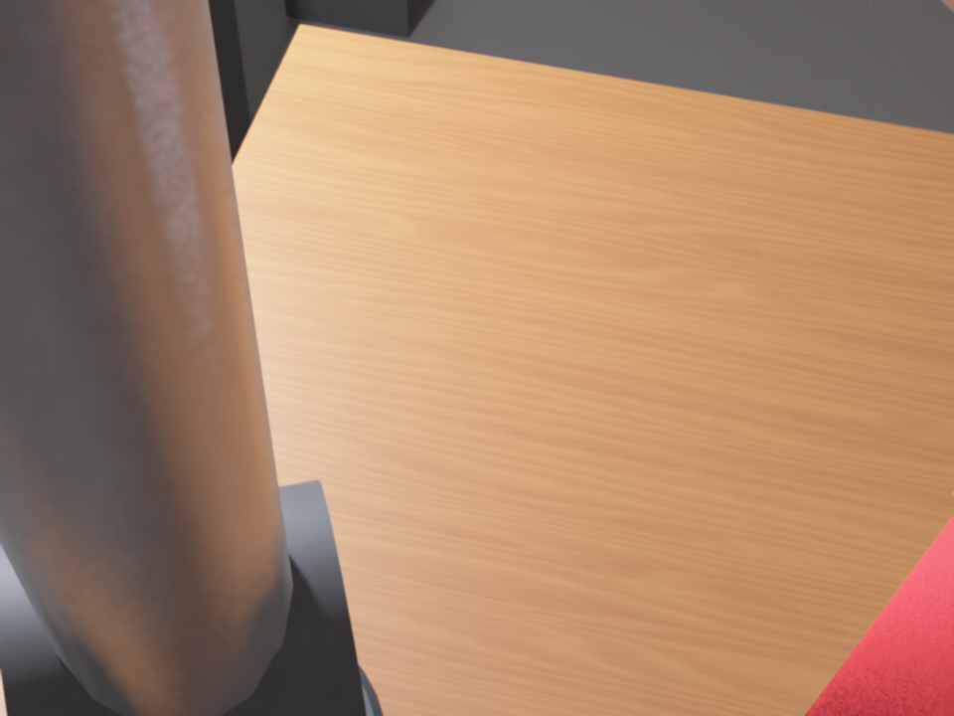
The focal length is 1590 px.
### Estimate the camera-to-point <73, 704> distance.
18.9 inches

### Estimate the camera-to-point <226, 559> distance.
16.1 inches

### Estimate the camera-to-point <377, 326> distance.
30.4 inches

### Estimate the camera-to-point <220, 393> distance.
13.8 inches

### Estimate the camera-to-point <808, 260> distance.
31.6 inches

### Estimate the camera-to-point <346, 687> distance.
19.5 inches

